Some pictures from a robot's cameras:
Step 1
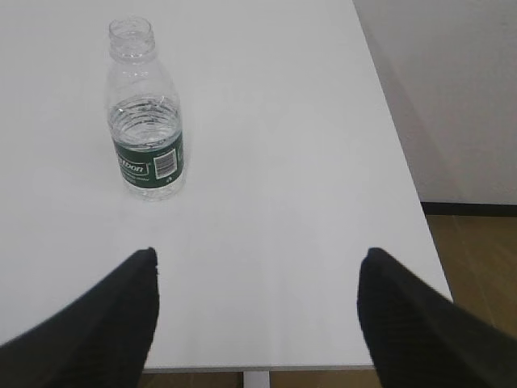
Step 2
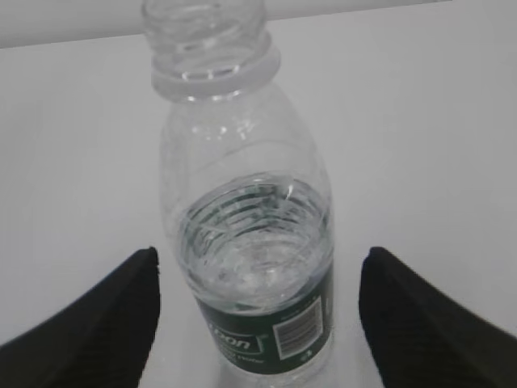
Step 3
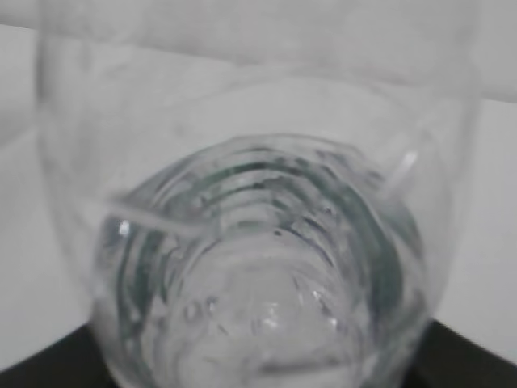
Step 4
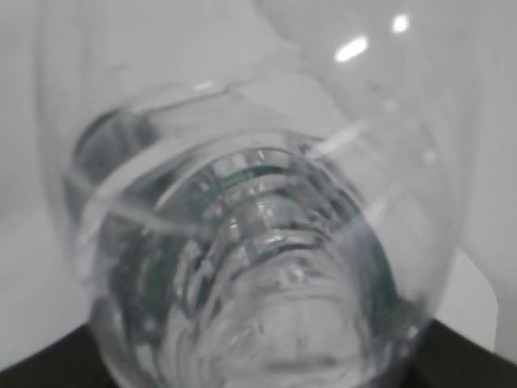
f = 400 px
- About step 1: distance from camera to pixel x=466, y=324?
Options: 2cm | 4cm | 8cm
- 8cm
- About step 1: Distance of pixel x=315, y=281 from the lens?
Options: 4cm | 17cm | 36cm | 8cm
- 36cm
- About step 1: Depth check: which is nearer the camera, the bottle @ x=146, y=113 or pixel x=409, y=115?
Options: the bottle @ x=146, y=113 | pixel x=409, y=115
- the bottle @ x=146, y=113
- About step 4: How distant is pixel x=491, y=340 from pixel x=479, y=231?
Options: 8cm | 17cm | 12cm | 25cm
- 12cm
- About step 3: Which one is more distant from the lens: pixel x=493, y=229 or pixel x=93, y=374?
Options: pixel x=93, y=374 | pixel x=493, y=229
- pixel x=493, y=229
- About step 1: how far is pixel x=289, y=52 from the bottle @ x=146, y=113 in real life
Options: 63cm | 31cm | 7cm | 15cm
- 31cm
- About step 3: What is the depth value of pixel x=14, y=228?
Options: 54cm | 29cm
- 29cm
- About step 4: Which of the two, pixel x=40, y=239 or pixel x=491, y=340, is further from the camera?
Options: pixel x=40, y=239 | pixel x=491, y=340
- pixel x=491, y=340
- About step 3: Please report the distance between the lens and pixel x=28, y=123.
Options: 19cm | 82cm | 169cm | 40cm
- 40cm
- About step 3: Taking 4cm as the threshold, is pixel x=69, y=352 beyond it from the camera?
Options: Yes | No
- Yes
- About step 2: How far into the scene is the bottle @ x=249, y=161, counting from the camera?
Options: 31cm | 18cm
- 31cm
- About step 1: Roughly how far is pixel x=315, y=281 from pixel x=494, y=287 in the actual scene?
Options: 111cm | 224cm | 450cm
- 111cm
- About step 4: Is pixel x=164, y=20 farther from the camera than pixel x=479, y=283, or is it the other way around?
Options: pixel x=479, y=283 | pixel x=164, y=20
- pixel x=479, y=283
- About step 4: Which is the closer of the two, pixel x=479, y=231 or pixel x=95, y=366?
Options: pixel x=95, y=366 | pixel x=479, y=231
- pixel x=95, y=366
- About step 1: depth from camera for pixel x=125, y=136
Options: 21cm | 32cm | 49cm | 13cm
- 32cm
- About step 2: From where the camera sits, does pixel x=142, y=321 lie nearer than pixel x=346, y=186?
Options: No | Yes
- Yes
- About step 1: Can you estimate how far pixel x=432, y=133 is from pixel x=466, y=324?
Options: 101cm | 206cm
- 101cm
